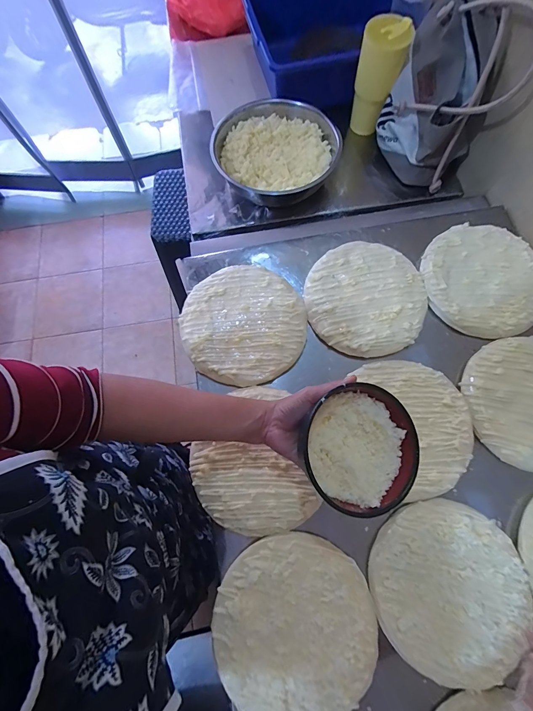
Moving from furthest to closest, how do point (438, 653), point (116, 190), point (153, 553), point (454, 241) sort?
1. point (116, 190)
2. point (454, 241)
3. point (438, 653)
4. point (153, 553)

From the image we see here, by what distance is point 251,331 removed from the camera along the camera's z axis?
1.755ft

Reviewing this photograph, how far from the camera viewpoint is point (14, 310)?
159.1cm

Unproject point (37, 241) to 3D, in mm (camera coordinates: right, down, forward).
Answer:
(-1140, -567, 1626)

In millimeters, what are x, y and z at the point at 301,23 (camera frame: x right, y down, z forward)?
(87, -821, 810)

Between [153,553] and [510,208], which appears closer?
[153,553]

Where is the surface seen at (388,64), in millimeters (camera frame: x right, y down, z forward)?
(237, -565, 635)

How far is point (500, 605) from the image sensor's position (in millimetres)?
409

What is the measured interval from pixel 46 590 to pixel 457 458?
486 mm

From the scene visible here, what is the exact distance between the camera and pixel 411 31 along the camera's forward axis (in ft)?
1.99

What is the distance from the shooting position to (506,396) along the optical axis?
49.0cm

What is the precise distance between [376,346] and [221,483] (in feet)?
1.02

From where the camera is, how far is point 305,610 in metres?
0.41

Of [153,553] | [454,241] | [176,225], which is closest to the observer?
[153,553]

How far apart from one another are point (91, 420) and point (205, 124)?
31.92 inches

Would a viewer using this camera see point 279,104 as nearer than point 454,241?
No

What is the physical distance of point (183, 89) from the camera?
0.84 metres

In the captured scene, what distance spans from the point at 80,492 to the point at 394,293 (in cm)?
50.2

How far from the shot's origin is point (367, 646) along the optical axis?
0.40 m

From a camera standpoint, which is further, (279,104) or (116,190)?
(116,190)

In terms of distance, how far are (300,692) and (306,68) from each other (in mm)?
1057

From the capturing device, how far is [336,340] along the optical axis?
528 mm

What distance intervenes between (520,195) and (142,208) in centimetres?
156.7
